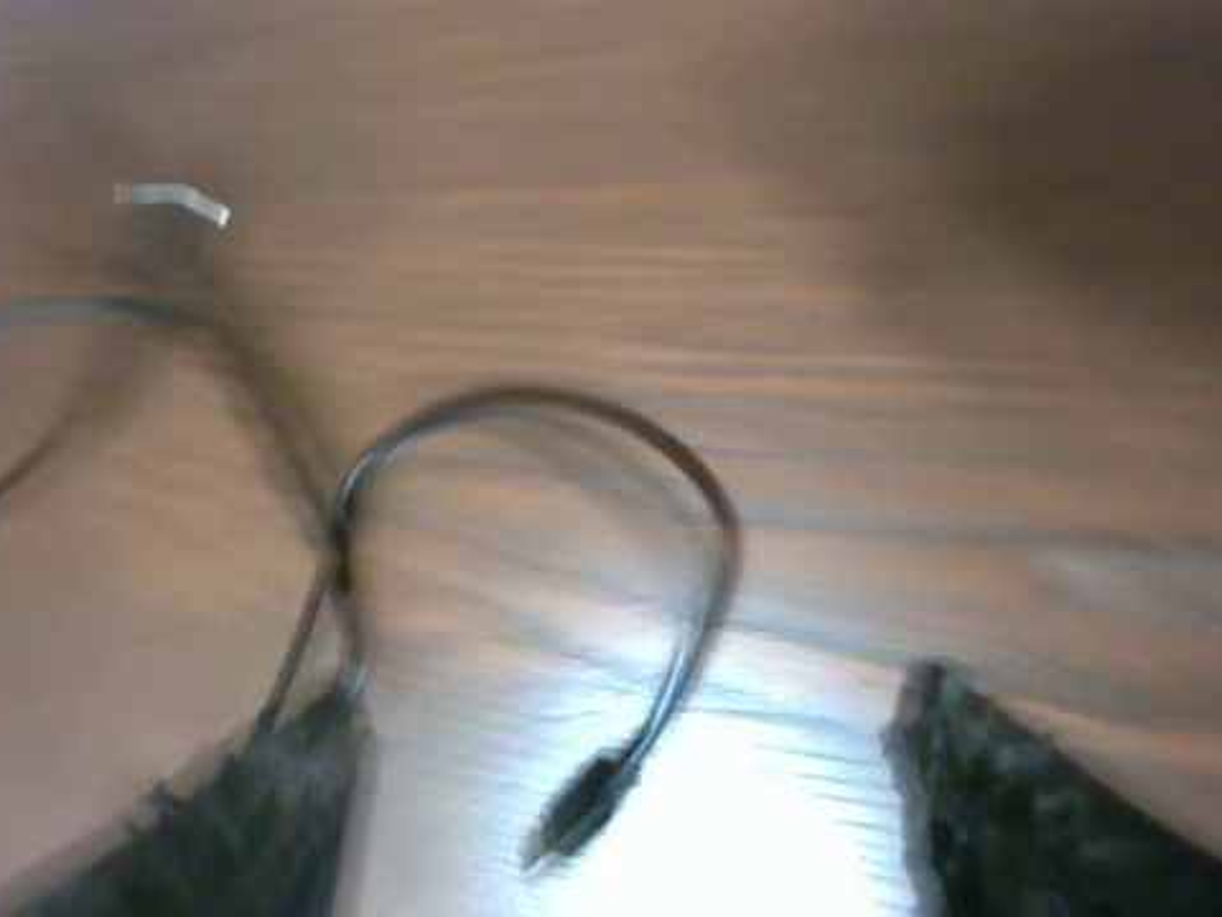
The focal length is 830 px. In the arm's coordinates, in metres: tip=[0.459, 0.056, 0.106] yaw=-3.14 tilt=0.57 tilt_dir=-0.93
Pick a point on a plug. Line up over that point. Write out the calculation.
Plug: pixel (579, 813)
Going straight down, the gripper lands at: (783, 608)
Gap right in the picture ≈ -0.055 m
Gap up in the picture ≈ -0.060 m
Picture right, in the arm's axes = (cos(yaw), sin(yaw)) = (cos(-3.14), sin(-3.14)) = (-1.000, -0.002)
Picture up, in the arm's axes = (-sin(yaw), cos(yaw)) = (0.002, -1.000)
Move = gap right · picture right + gap up · picture up = -0.055 · (-1.000, -0.002) + (-0.060) · (0.002, -1.000) = (0.055, 0.060) m
New position = tip + move = (0.459, 0.056) + (0.055, 0.060) = (0.514, 0.116) m
Distance to move = √(0.055² + 0.060²) = 0.081 m
Lined up already (within 0.02 m)? 0.081 ≥ 0.02, so no
